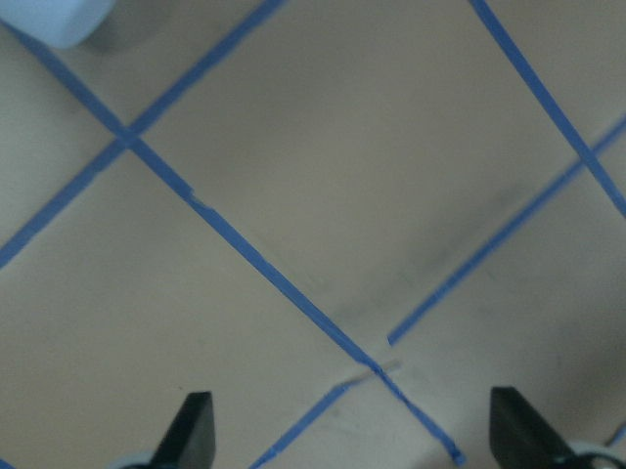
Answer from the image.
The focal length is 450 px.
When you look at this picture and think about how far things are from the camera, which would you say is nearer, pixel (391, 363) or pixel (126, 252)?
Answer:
pixel (126, 252)
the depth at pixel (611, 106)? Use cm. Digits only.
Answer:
35.5
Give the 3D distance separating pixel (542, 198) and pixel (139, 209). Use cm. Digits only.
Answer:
30.5
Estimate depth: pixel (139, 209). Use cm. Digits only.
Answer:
31.2
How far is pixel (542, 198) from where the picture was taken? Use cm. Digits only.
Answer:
36.1
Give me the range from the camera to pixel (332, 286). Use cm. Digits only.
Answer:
34.7
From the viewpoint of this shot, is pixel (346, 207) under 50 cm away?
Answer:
Yes.
